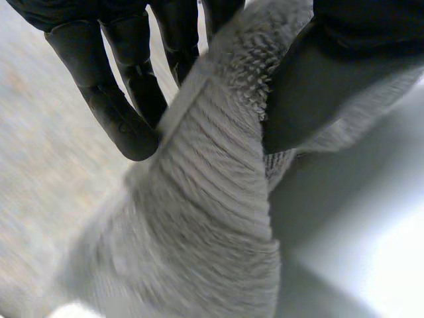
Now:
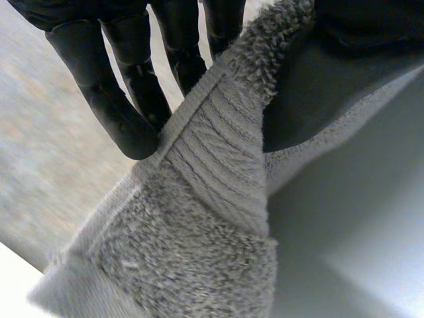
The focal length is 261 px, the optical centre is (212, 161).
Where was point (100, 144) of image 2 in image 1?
[48, 151]
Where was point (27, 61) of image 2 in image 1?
out of view
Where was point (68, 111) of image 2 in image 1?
[14, 113]
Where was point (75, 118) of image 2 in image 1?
[22, 121]
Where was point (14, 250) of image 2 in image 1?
out of view
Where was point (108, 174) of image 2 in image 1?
[55, 184]
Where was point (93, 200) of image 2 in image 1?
[35, 210]
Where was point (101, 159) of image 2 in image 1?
[48, 168]
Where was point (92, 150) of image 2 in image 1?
[38, 156]
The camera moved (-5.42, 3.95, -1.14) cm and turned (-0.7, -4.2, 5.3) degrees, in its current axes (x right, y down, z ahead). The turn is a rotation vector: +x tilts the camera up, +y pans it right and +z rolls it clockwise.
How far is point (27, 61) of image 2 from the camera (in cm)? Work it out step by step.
In image 1: out of view, so can't triangulate
Depth by eye ≈ 51.7 cm
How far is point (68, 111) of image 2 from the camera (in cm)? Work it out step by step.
In image 1: (14, 113)
Lens distortion: small
Corrected for the turn = (14, 113) rotated by (0.7, 4.2, -5.3) degrees = (39, 129)
Shift in x = 39 - 68 = -29 px
Pixels from centre = 39 - 212 = -173 px
Depth = (focal length × move right - pixels from centre × move ahead) / shift = (261 × (-5.42) - (-173) × (-1.14)) / (-29) = (-1414.62 - 197.22) / (-29) = -1611.84 / (-29) = 55.6 cm
